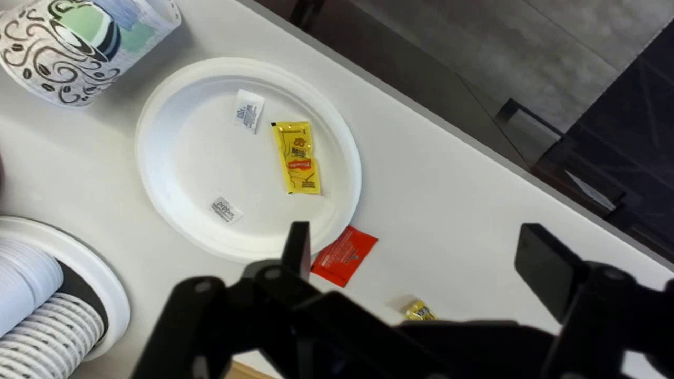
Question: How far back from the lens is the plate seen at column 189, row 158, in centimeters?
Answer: Roughly 39.9 cm.

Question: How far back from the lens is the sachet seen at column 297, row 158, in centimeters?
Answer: Roughly 38.5 cm.

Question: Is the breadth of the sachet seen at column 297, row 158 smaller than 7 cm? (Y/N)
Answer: Y

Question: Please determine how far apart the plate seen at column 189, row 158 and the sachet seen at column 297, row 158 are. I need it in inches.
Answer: About 4.5 in apart.

